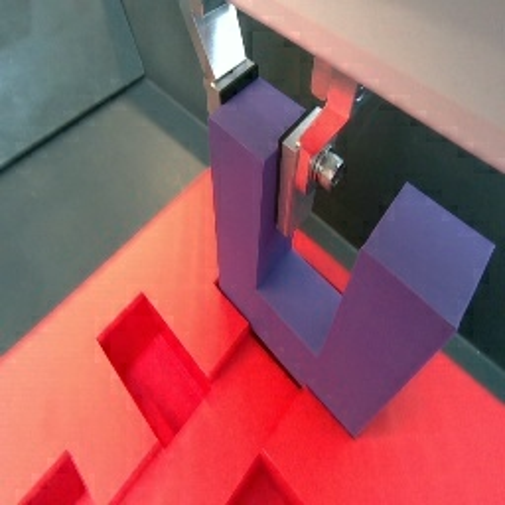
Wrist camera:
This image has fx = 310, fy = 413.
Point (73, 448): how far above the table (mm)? 53 mm
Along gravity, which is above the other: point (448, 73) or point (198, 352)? Point (448, 73)
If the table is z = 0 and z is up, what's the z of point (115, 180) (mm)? 0 mm
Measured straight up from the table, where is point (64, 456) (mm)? 52 mm
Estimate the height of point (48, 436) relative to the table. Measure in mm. 53 mm
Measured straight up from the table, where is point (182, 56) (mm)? 45 mm
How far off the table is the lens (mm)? 220 mm
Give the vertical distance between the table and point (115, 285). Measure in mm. 52 mm
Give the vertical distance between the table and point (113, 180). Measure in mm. 0 mm
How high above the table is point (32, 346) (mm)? 53 mm
